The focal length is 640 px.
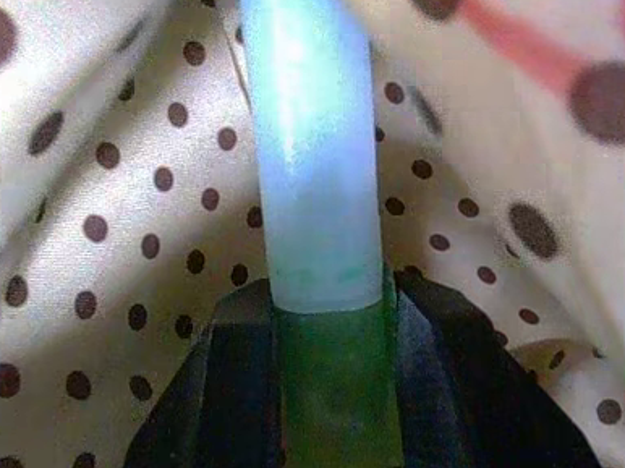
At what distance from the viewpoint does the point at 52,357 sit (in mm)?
93

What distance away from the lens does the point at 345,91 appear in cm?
8.3

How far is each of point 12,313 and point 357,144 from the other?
0.054 meters

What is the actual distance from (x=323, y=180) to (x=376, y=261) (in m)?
0.015

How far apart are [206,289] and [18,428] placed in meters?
0.035

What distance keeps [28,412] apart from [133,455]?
33 mm

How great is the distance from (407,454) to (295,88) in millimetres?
49

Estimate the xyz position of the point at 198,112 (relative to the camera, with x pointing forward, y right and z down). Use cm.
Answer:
(10.9, -2.0, -2.1)

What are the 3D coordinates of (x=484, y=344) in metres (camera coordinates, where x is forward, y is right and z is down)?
(0.077, 0.021, 0.013)

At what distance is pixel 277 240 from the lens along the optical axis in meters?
0.088

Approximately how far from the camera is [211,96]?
111 millimetres

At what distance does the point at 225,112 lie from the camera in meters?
0.112

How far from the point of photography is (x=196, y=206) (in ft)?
0.354

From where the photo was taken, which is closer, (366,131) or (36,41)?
(36,41)

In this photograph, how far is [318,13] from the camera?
7.9cm

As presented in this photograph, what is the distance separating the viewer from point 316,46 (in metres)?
0.080

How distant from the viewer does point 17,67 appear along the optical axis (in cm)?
6.2

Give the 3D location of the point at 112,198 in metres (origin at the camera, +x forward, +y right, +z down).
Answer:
(0.100, -0.032, -0.006)

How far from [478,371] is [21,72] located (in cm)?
5.8
